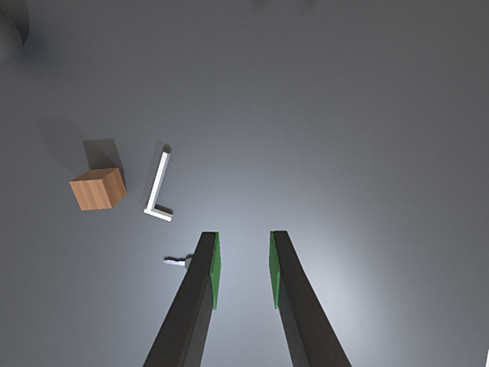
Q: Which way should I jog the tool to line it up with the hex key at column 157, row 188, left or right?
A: Left.
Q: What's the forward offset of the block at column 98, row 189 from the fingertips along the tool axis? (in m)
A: 0.088 metres.
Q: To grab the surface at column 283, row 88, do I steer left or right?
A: Right.
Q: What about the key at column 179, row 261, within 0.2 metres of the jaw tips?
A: Yes.
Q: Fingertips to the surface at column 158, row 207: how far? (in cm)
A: 15.0 centimetres.
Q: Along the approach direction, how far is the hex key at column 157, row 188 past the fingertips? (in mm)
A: 108 millimetres.
